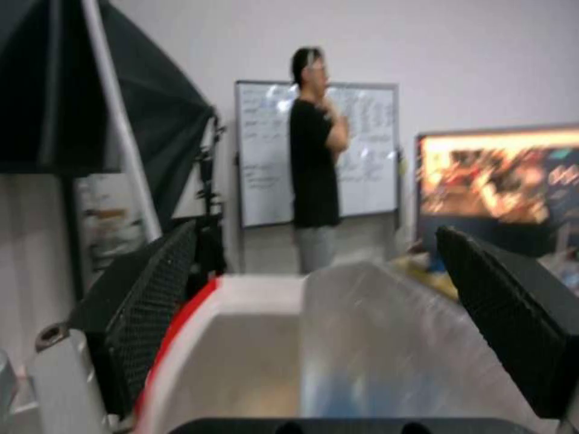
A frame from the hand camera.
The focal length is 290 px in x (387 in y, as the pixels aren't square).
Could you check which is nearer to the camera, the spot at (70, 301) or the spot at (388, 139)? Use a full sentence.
Of the two, the spot at (70, 301) and the spot at (388, 139), the one nearest the camera is the spot at (70, 301).
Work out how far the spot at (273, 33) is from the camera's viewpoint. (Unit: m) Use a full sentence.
Measured from the camera, the spot at (273, 33) is 2.58 m away.
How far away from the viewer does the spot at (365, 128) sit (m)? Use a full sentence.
By my estimate, the spot at (365, 128) is 2.85 m from the camera.
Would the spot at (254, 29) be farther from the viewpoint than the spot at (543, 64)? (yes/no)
no
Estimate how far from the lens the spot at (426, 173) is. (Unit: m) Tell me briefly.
The spot at (426, 173) is at a depth of 1.32 m.
